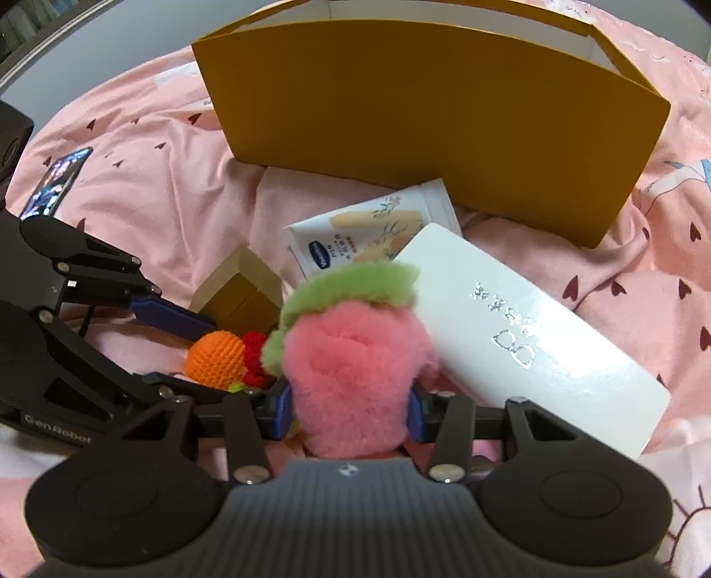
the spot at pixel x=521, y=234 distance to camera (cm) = 18.8
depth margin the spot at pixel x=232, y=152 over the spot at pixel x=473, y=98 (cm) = 11.9
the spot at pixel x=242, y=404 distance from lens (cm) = 9.0
